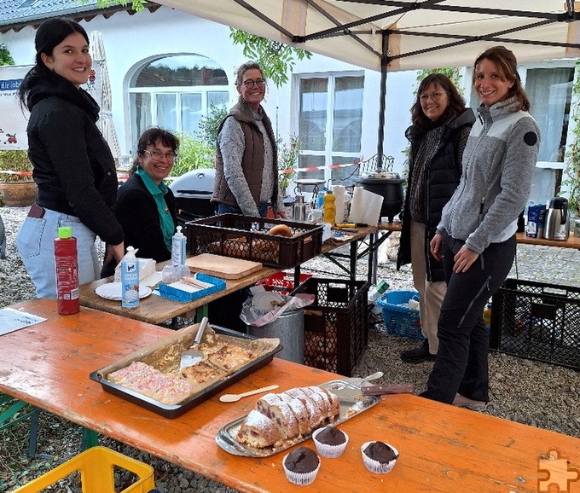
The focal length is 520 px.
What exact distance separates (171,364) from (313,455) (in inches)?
27.2

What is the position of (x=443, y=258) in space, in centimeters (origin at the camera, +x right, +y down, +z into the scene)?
(85, 6, 289)

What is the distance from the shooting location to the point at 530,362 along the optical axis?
13.5ft

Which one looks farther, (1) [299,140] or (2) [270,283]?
(1) [299,140]

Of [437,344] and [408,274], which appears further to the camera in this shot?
[408,274]

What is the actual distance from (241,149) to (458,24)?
8.39ft

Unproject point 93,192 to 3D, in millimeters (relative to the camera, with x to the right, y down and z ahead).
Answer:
(-918, -253, 2426)

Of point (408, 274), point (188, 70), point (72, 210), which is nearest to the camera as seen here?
point (72, 210)

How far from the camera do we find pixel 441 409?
4.99 ft

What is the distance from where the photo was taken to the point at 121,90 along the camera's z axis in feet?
38.7

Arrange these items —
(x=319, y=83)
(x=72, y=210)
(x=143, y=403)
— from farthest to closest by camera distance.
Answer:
1. (x=319, y=83)
2. (x=72, y=210)
3. (x=143, y=403)

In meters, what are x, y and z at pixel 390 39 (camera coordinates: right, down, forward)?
(1.02, -2.10, 5.28)

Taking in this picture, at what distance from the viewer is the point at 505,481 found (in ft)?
3.98

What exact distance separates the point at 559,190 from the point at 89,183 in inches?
282

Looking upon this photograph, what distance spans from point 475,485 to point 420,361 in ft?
9.60

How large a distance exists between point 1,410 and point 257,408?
98.1 inches

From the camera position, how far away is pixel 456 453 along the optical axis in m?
1.31

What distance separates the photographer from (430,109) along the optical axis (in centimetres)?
352

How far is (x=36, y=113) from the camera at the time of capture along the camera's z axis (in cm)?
239

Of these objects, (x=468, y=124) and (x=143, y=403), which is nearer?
(x=143, y=403)

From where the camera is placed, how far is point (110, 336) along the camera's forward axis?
1970 mm

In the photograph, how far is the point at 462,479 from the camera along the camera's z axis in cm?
121

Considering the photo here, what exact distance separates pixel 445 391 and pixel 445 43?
3697 millimetres
